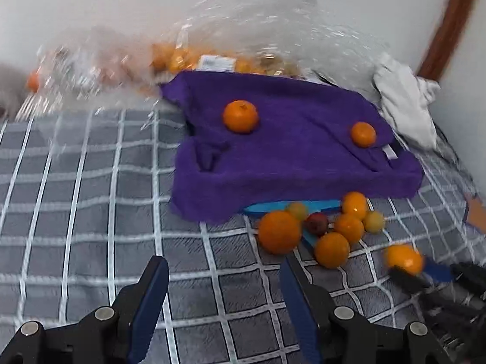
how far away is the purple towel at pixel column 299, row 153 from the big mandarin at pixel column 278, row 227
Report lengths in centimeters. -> 13.8 cm
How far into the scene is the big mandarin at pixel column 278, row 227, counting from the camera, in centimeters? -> 22.4 cm
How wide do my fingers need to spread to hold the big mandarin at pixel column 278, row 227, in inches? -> 1.5 in
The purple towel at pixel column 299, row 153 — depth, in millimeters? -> 324 mm
